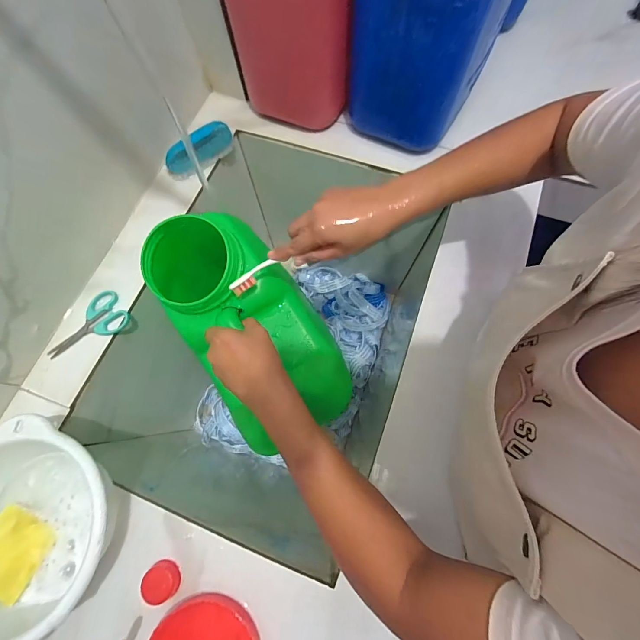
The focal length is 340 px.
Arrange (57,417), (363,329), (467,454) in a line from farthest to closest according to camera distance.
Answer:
(363,329), (57,417), (467,454)

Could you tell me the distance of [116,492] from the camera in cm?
43.2

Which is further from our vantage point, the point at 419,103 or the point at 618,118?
the point at 419,103

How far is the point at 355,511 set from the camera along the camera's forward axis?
30.2cm

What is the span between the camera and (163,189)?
580mm

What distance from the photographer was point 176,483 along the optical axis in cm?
68.3

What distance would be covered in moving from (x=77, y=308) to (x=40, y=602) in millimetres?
364

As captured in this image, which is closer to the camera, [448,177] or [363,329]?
[448,177]

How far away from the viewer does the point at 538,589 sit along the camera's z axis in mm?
190

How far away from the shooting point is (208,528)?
0.422 metres

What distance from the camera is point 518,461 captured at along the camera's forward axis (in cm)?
24.1

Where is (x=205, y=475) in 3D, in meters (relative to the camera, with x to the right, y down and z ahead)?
(-0.244, 0.331, 0.722)

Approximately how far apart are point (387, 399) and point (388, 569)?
483mm

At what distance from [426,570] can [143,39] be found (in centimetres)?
74.4

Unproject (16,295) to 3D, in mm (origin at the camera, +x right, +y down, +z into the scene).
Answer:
(-394, -32, 441)

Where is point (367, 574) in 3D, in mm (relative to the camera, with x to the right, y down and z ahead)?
(40, 214, 285)

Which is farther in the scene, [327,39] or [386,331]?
[386,331]

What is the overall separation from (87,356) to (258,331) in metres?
0.288

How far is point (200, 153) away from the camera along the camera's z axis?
0.580m

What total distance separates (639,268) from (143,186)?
638mm

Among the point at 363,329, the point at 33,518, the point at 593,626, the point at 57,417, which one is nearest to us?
the point at 593,626

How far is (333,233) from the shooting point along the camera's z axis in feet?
1.165

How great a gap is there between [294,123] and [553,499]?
619 mm
